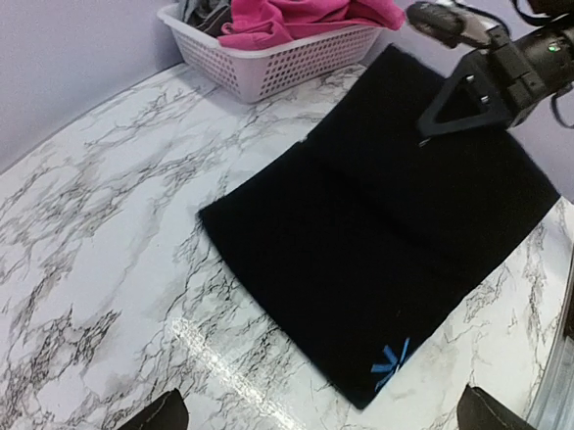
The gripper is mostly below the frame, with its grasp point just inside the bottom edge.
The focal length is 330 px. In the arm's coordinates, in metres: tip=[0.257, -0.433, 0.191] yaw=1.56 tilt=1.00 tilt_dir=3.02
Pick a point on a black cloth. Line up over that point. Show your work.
Black cloth: pixel (366, 232)
Spot straight below the gripper: (286, 422)
Gap right in the image ≈ 0.073 m
Gap up in the image ≈ 0.181 m
Image right, in the arm's axes = (cos(yaw), sin(yaw)) = (cos(1.56), sin(1.56)) = (0.011, 1.000)
Image up, in the arm's axes = (-sin(yaw), cos(yaw)) = (-1.000, 0.011)
Move = gap right × image right + gap up × image up = 0.073 × (0.011, 1.000) + 0.181 × (-1.000, 0.011) = (-0.180, 0.075) m
Goal = tip + move = (0.257, -0.433) + (-0.180, 0.075) = (0.077, -0.358) m
Length of the move = √((-0.180)² + 0.075²) = 0.195 m
Lined up to begin with (within 0.02 m)? 0.195 ≥ 0.02, so no
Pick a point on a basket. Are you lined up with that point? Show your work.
Basket: pixel (256, 75)
Spot straight below the gripper: (286, 422)
Gap right in the image ≈ -0.063 m
Gap up in the image ≈ 0.382 m
Image right, in the arm's axes = (cos(yaw), sin(yaw)) = (cos(1.56), sin(1.56)) = (0.011, 1.000)
Image up, in the arm's axes = (-sin(yaw), cos(yaw)) = (-1.000, 0.011)
Move = gap right × image right + gap up × image up = -0.063 × (0.011, 1.000) + 0.382 × (-1.000, 0.011) = (-0.383, -0.059) m
Goal = tip + move = (0.257, -0.433) + (-0.383, -0.059) = (-0.126, -0.492) m
Length of the move = √((-0.383)² + (-0.059)²) = 0.388 m
Lined up (within 0.02 m)? 0.388 ≥ 0.02, so no
